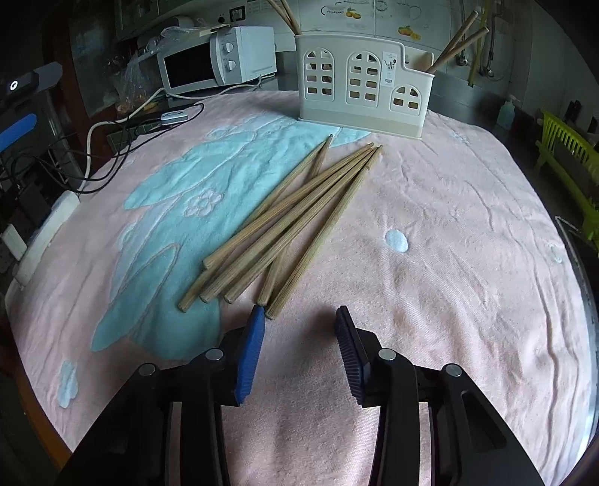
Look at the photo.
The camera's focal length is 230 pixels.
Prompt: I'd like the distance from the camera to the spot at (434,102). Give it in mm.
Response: 719 millimetres

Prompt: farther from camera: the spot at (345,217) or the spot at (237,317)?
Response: the spot at (345,217)

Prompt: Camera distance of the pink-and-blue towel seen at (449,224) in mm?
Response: 168 millimetres

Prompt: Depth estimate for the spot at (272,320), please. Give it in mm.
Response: 129 millimetres

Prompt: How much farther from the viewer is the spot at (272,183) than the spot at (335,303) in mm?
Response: 76 millimetres

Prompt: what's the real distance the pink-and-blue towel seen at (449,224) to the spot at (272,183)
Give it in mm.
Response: 167 millimetres

